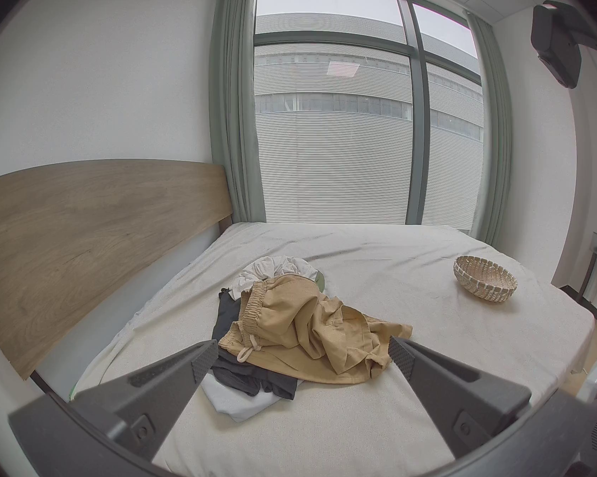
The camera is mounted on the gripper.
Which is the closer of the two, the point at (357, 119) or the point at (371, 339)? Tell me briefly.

That's the point at (371, 339).

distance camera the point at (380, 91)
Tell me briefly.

Maybe 1.3 m.

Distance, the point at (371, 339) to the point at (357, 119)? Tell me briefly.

It's about 1.6 m.

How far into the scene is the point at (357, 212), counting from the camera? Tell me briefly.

The depth is 1.6 m.

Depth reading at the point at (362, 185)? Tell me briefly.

The camera is 1.5 m from the point at (362, 185).

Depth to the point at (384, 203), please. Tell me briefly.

It's about 1.6 m away.

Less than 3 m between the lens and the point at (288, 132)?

yes

